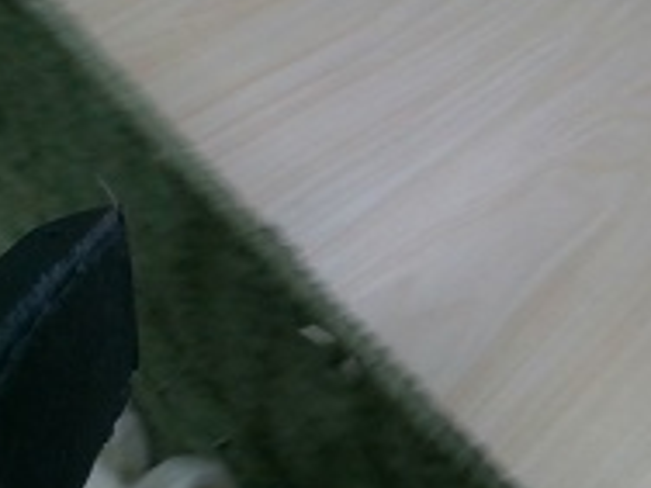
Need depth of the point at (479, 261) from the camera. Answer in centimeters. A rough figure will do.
I'd say 29 centimeters.
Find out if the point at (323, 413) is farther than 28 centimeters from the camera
no
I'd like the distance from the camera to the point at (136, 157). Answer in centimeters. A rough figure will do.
Roughly 18 centimeters from the viewpoint.
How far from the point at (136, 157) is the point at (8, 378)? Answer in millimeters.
112 millimeters or so.
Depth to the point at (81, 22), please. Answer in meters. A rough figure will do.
Roughly 0.33 meters.
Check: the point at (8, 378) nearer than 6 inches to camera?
yes
